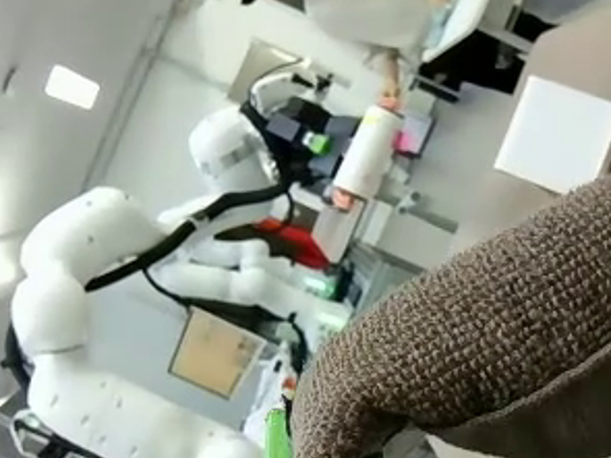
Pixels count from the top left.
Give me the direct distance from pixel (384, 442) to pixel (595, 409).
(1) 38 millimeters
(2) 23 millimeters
1
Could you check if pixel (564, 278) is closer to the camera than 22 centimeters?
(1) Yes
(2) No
1
